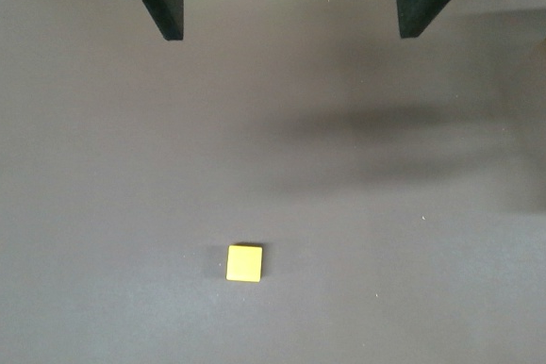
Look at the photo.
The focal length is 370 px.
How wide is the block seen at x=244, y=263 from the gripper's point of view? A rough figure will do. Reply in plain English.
It's about 57 millimeters across.

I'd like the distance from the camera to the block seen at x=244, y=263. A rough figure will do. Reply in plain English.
I'd say 562 millimeters.

